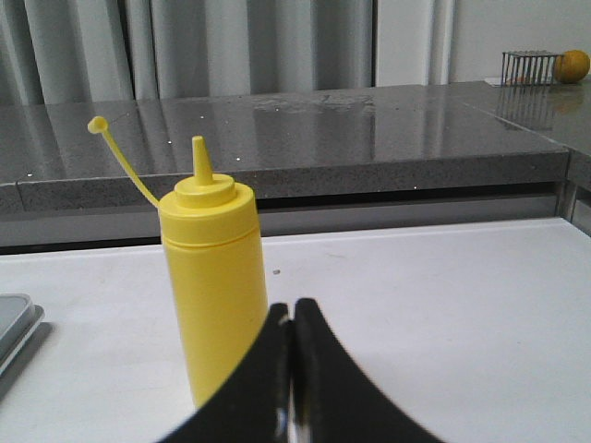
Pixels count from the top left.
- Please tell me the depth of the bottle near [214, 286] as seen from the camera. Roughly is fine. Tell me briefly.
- Maybe 28 centimetres.
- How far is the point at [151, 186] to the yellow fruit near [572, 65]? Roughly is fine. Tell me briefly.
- They're about 95 centimetres apart.
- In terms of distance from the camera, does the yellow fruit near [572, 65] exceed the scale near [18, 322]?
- yes
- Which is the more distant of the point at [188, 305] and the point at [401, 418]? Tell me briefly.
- The point at [188, 305], it's more distant.
